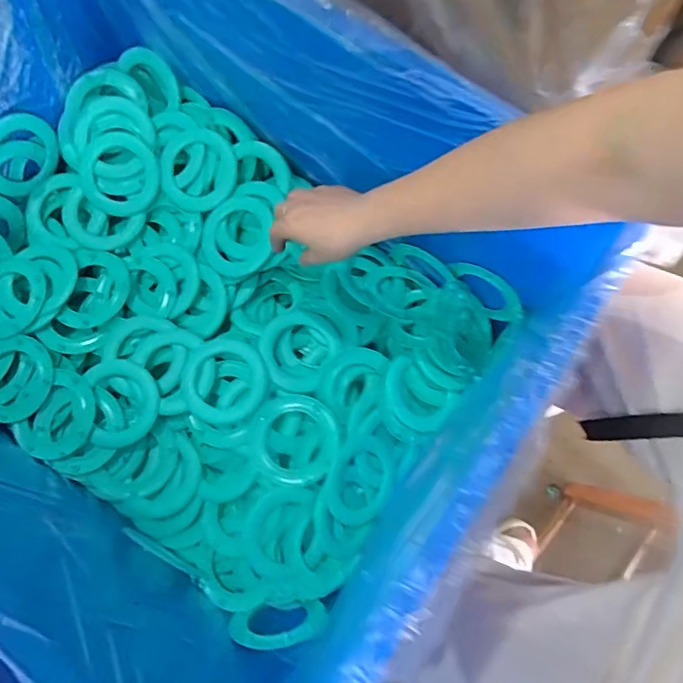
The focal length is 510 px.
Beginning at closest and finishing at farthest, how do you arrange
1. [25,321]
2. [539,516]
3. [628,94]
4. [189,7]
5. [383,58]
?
1. [628,94]
2. [383,58]
3. [189,7]
4. [25,321]
5. [539,516]

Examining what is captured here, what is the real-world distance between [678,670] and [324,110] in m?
0.57

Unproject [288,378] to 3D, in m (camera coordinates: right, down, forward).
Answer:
(-0.066, 0.046, 0.647)

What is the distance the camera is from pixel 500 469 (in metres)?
0.33

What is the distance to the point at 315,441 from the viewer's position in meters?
0.63

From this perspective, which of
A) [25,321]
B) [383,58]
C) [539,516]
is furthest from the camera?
[539,516]

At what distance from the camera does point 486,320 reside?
0.68 m

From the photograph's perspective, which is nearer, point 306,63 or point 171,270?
point 306,63

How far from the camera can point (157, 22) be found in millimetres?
611

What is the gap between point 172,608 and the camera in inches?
20.51

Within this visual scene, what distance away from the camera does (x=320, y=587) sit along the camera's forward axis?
0.60 metres

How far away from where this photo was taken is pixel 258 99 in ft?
2.00

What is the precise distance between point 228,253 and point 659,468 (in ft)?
1.77

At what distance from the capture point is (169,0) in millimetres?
564

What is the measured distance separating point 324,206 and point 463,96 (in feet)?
0.49

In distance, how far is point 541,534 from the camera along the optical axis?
35.94 inches

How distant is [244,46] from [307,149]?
130 mm

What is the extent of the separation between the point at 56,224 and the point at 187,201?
0.606 feet

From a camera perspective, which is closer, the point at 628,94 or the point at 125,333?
the point at 628,94

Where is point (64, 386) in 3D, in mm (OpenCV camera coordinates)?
(-341, 55, 633)

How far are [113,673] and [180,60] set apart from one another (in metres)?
0.66

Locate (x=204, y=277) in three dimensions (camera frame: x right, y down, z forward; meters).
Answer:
(-0.182, -0.086, 0.687)

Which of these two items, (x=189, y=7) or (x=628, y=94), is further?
(x=189, y=7)
